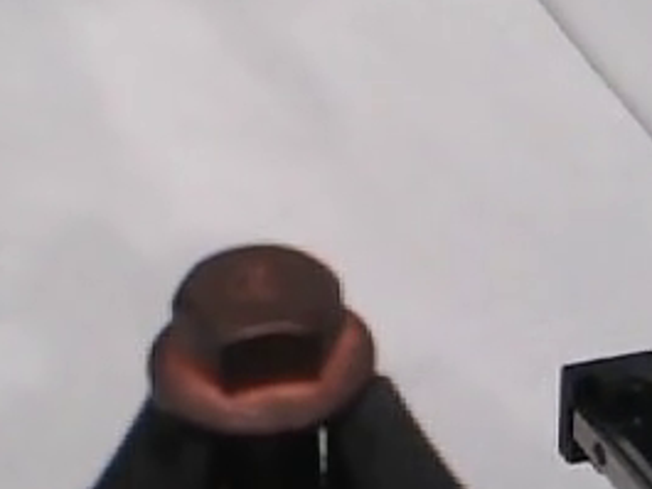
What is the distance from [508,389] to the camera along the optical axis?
586 mm

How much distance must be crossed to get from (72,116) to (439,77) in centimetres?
24.5

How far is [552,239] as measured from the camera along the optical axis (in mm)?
670

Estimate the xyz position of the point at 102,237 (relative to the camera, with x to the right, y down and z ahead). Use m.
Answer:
(-0.095, -0.003, 0.511)

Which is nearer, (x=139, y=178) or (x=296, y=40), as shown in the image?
(x=139, y=178)

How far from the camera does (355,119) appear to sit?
25.26 inches

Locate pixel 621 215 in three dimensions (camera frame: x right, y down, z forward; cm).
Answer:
(17.0, -1.8, 71.7)

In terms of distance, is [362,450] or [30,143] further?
[30,143]

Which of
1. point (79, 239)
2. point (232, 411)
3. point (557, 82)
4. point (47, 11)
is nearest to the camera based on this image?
point (232, 411)

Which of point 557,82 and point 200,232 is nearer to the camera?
point 200,232

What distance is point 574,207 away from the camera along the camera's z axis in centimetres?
69.6

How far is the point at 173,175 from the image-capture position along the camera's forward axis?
551mm

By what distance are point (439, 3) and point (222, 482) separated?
0.670 m

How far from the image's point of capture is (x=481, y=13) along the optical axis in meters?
0.763

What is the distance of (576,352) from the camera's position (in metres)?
0.627

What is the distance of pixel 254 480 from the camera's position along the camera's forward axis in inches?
4.13

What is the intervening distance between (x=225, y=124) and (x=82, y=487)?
209 millimetres

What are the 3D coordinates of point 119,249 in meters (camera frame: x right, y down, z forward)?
(-0.088, 0.002, 0.512)

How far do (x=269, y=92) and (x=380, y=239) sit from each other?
9.6 centimetres

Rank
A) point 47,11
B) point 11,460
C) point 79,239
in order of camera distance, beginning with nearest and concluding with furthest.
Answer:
point 11,460, point 79,239, point 47,11

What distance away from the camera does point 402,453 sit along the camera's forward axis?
0.330 feet

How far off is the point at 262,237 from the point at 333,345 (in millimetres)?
458

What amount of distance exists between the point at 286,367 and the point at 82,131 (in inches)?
17.90
